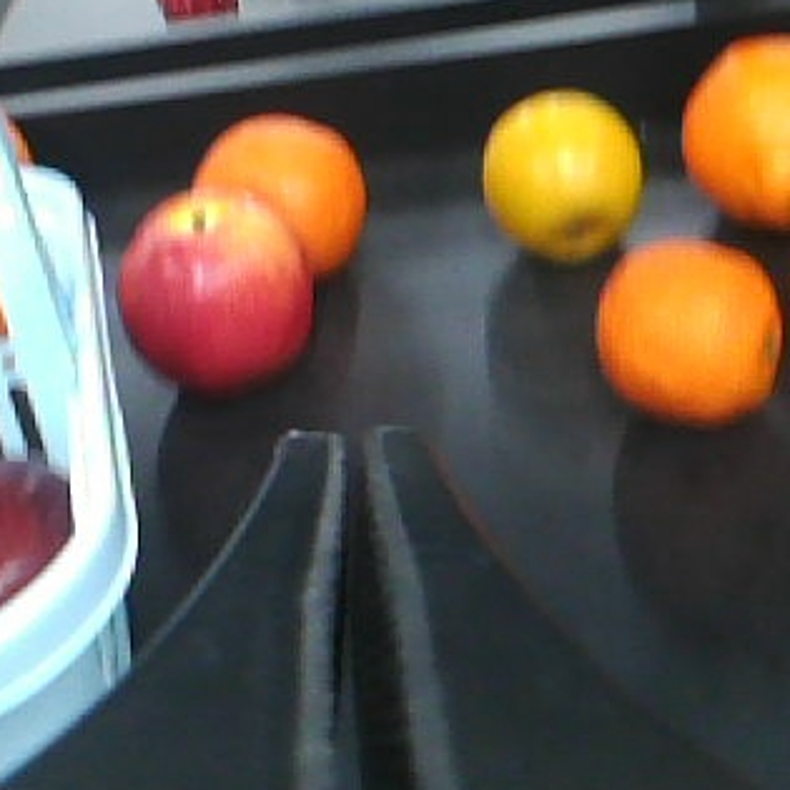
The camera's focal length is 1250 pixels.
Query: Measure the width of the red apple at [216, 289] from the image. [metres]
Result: roughly 0.091 m
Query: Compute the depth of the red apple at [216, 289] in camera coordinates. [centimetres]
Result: roughly 56.8 cm
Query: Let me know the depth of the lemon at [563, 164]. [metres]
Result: roughly 0.628 m
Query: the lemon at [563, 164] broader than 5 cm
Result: yes
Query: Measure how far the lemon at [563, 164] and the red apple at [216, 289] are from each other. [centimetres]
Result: roughly 18.8 cm
